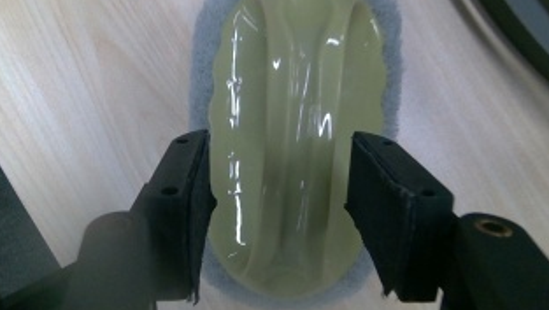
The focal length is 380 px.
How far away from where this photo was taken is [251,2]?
0.383ft

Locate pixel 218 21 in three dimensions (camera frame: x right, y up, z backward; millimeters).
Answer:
(-24, 57, -161)

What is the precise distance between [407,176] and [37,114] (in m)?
0.160

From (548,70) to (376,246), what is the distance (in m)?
0.125

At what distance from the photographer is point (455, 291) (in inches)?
2.85

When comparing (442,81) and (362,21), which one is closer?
(362,21)

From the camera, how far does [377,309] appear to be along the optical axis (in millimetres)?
181

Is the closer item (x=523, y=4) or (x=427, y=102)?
(x=523, y=4)

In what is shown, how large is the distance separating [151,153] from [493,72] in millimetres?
151

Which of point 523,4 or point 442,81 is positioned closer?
point 523,4

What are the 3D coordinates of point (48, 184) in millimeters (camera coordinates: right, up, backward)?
(-104, -14, -169)

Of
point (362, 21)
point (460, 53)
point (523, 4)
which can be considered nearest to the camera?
point (362, 21)

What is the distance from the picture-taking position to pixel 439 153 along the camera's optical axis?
0.170 meters

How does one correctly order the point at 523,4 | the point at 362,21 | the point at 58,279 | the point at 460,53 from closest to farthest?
the point at 58,279, the point at 362,21, the point at 523,4, the point at 460,53

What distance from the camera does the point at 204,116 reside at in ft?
0.545

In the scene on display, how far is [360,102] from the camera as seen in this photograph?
124 millimetres

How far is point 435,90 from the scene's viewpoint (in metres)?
0.166

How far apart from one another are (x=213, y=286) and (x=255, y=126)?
0.302ft

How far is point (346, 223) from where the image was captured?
12.7cm

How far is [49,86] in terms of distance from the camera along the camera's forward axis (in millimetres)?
163

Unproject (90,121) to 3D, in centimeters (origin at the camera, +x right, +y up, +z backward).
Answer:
(-8.3, 1.5, -16.6)

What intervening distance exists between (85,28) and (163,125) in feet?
0.181
